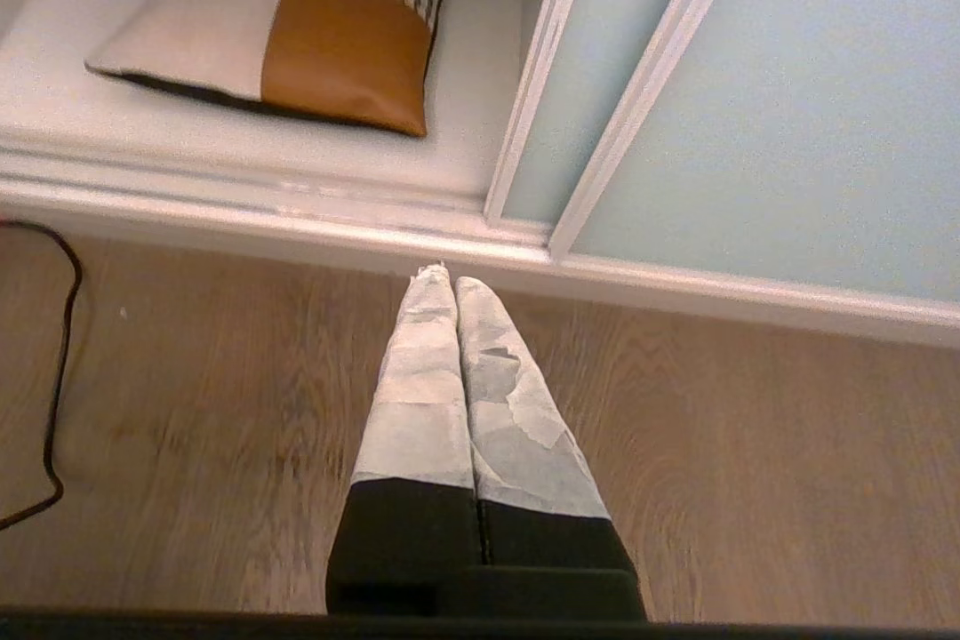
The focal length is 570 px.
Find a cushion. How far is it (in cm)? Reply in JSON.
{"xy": [313, 59], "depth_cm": 70.3}
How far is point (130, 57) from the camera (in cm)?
70.9
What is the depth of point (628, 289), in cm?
77.5
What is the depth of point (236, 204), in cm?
75.6
